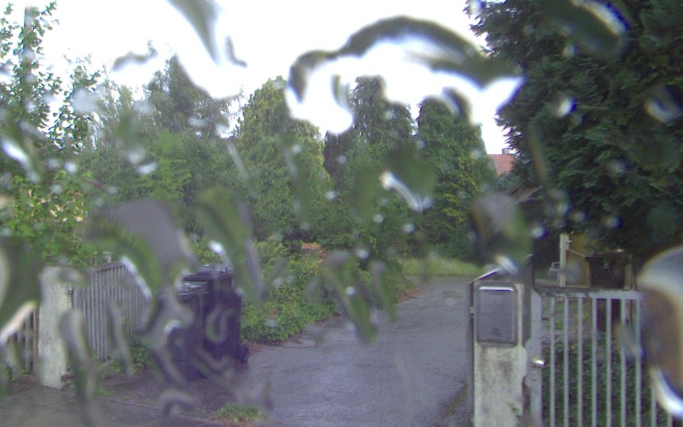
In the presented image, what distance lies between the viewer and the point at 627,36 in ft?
13.3

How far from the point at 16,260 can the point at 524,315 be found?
449cm

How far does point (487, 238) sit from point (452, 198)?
9715 millimetres

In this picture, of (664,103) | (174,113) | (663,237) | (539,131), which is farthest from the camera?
(174,113)

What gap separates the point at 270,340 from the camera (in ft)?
26.5

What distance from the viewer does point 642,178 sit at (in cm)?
424

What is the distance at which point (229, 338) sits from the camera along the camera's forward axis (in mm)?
6672

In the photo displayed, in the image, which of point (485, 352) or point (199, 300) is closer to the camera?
point (199, 300)

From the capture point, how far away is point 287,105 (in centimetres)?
3117

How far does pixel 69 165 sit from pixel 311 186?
1412 cm

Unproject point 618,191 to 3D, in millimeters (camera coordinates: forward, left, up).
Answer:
(4587, -1797, 134)

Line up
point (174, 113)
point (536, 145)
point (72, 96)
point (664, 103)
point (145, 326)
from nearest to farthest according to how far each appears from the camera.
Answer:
point (664, 103), point (536, 145), point (145, 326), point (72, 96), point (174, 113)

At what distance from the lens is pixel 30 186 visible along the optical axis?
6773mm

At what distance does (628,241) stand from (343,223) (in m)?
16.9

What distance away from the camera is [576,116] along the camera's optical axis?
171 inches

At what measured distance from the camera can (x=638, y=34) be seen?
401 cm

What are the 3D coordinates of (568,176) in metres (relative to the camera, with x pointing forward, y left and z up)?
(4.48, -1.45, 0.23)

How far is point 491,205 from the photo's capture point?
30.1 meters

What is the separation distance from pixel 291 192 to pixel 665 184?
1834 cm

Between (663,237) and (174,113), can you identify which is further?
(174,113)

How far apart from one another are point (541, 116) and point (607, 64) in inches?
29.1

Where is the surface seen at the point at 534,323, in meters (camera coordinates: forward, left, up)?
(4.19, -1.17, -0.66)
